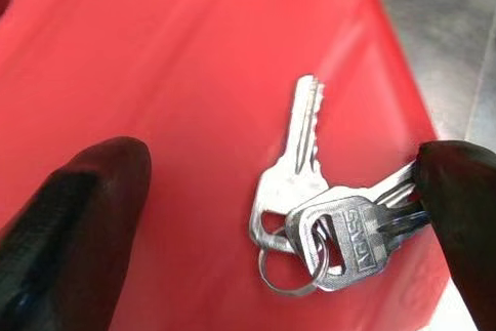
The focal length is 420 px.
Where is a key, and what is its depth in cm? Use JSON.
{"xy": [368, 220], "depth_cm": 9.7}
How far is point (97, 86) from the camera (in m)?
0.117
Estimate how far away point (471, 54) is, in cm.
57.4
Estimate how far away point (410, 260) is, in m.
0.102
